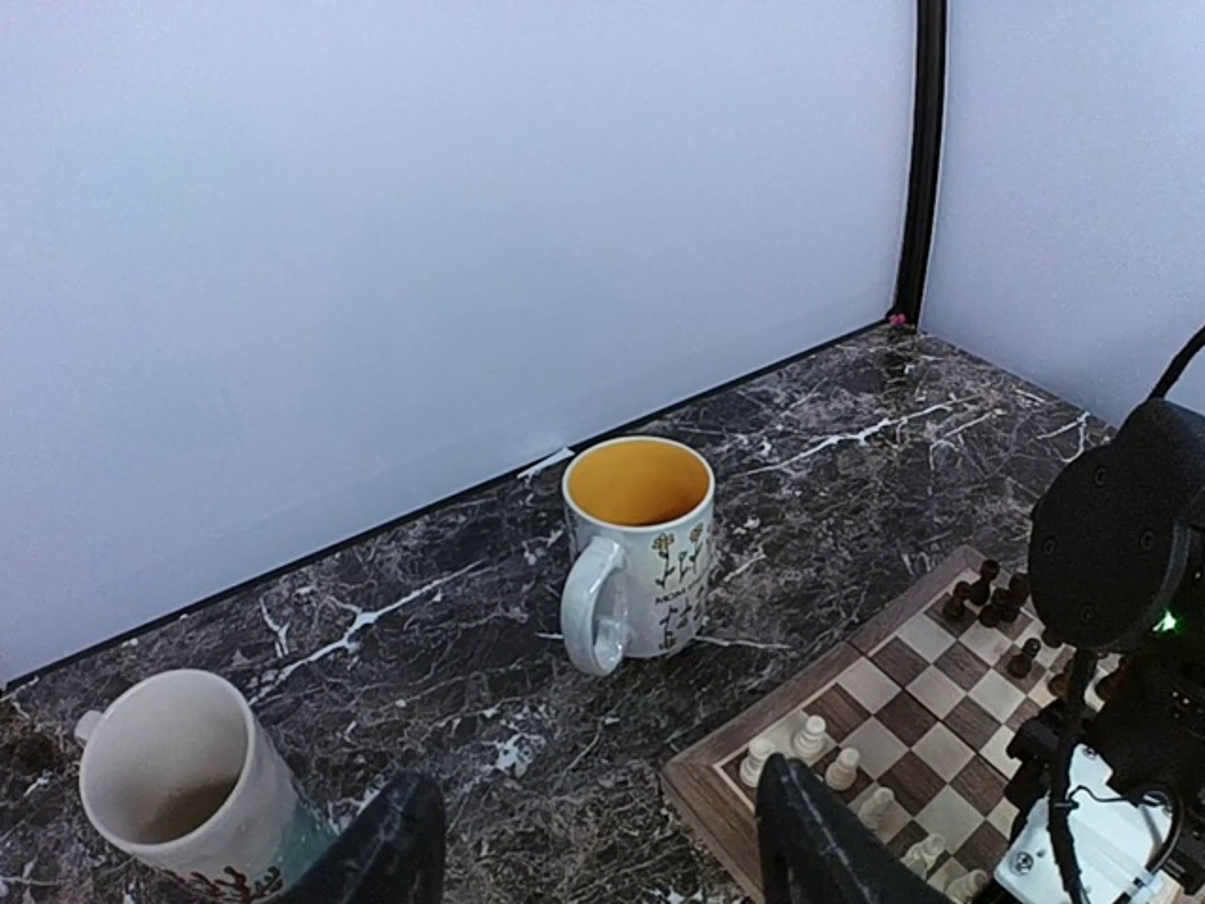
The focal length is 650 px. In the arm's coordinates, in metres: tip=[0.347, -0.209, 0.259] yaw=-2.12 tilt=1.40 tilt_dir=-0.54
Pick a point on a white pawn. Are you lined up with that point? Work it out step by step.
White pawn: pixel (842, 771)
Spot straight below the gripper: below the image
Error right in the image ≈ 0.112 m
Error up in the image ≈ 0.100 m
Image right, in the arm's axes = (cos(yaw), sin(yaw)) = (cos(-2.12), sin(-2.12)) = (-0.522, -0.853)
Image up, in the arm's axes = (-sin(yaw), cos(yaw)) = (0.853, -0.522)
Move = error right × image right + error up × image up = 0.112 × (-0.522, -0.853) + 0.100 × (0.853, -0.522) = (0.027, -0.148) m
Target = tip + move = (0.347, -0.209) + (0.027, -0.148) = (0.374, -0.357) m
Length of the move = √(0.027² + (-0.148)²) = 0.150 m
Lined up (within 0.02 m)? 0.150 ≥ 0.02, so no
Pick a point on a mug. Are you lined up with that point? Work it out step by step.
Mug: pixel (637, 490)
Spot straight below the gripper: below the image
Error right in the image ≈ 0.017 m
Error up in the image ≈ 0.281 m
Image right, in the arm's axes = (cos(yaw), sin(yaw)) = (cos(-2.12), sin(-2.12)) = (-0.522, -0.853)
Image up, in the arm's axes = (-sin(yaw), cos(yaw)) = (0.853, -0.522)
Move = error right × image right + error up × image up = 0.017 × (-0.522, -0.853) + 0.281 × (0.853, -0.522) = (0.231, -0.161) m
Target = tip + move = (0.347, -0.209) + (0.231, -0.161) = (0.578, -0.370) m
Length of the move = √(0.231² + (-0.161)²) = 0.282 m
Lined up (within 0.02 m)? 0.282 ≥ 0.02, so no
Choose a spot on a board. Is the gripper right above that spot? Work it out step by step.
Board: pixel (917, 692)
Spot straight below the gripper: below the image
Error right in the image ≈ 0.177 m
Error up in the image ≈ 0.152 m
Image right, in the arm's axes = (cos(yaw), sin(yaw)) = (cos(-2.12), sin(-2.12)) = (-0.522, -0.853)
Image up, in the arm's axes = (-sin(yaw), cos(yaw)) = (0.853, -0.522)
Move = error right × image right + error up × image up = 0.177 × (-0.522, -0.853) + 0.152 × (0.853, -0.522) = (0.037, -0.230) m
Target = tip + move = (0.347, -0.209) + (0.037, -0.230) = (0.384, -0.439) m
Length of the move = √(0.037² + (-0.230)²) = 0.233 m
Lined up (within 0.02 m)? 0.233 ≥ 0.02, so no
